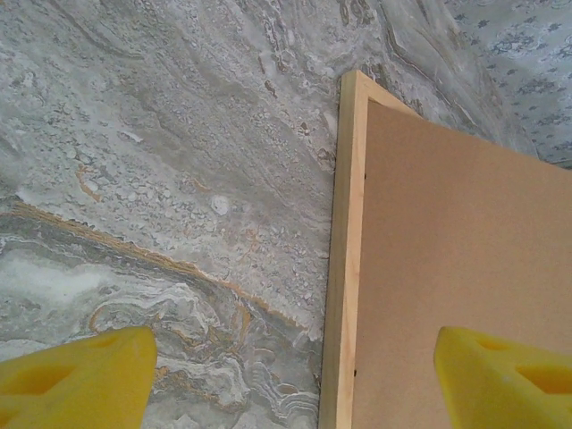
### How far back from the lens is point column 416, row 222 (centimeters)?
Around 25.9 centimeters.

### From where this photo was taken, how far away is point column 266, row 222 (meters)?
Its depth is about 0.204 meters.

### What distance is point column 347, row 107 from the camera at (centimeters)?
25.4 centimeters from the camera.

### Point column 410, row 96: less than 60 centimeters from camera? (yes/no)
yes

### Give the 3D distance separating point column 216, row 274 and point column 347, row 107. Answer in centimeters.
It's about 15.3 centimeters.

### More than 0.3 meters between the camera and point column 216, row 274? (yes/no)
no

